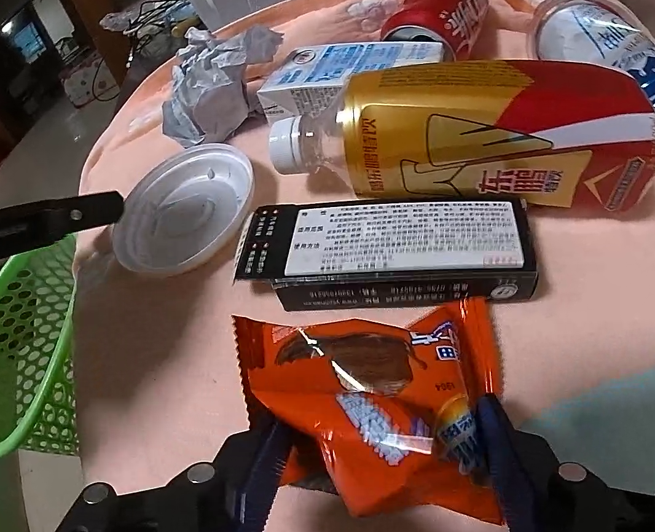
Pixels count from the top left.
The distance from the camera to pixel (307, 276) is 153 mm.
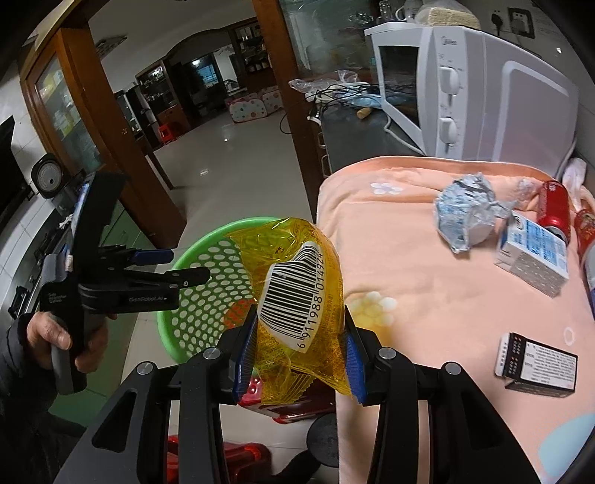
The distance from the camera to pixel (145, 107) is 3456 mm.
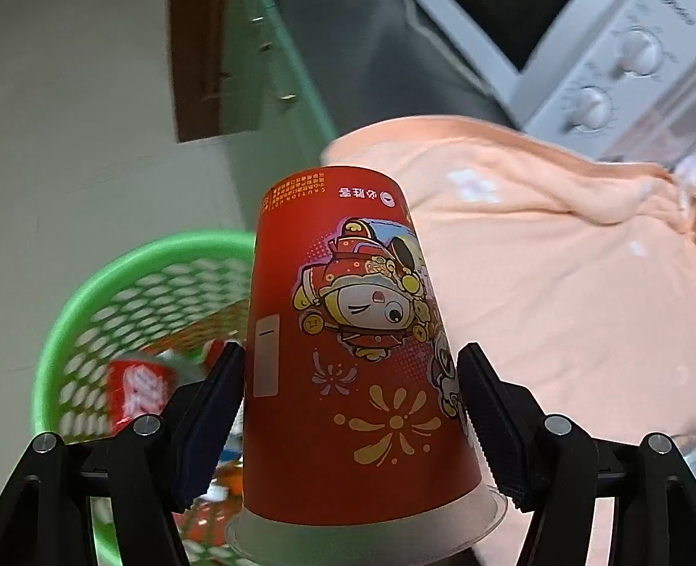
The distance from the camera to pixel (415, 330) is 106 mm.
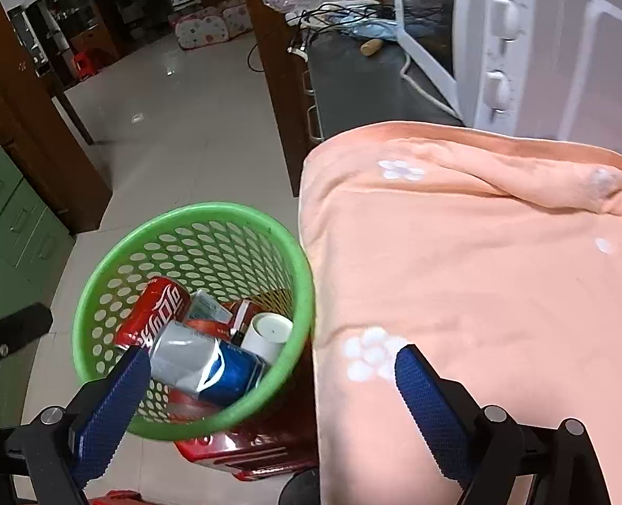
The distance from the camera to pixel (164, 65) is 2964 mm.
